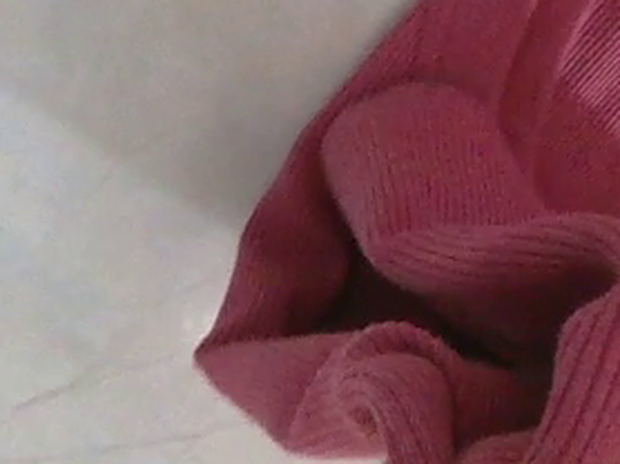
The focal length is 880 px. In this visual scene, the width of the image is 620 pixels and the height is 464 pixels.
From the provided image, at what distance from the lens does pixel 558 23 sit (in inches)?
7.13

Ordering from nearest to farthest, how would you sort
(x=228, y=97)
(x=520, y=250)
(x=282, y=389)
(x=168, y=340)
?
(x=520, y=250), (x=282, y=389), (x=228, y=97), (x=168, y=340)

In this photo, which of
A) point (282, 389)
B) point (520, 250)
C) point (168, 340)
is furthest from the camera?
point (168, 340)

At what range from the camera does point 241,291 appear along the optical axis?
0.182 m

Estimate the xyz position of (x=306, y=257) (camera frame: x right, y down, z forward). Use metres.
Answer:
(0.000, 0.005, 0.183)

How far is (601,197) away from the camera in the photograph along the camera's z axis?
0.204 m

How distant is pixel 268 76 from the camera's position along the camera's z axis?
0.605 feet

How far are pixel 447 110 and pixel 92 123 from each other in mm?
71

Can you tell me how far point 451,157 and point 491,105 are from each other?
36mm

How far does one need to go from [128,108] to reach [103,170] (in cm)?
1.5

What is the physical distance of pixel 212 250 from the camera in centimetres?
20.1

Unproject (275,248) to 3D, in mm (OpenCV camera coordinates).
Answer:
(-7, 3, 184)

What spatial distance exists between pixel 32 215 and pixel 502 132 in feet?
0.330

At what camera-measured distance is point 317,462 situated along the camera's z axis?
23.3cm

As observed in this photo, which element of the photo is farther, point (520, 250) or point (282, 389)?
point (282, 389)

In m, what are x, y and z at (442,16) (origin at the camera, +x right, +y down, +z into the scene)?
(0.027, -0.045, 0.178)

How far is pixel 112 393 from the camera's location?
214mm

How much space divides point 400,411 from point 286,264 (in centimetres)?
9.6

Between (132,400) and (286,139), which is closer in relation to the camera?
(286,139)

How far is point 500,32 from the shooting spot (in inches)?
7.00

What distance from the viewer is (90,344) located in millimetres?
207

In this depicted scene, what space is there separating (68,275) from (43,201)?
0.018m

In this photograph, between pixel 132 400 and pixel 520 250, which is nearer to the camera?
pixel 520 250
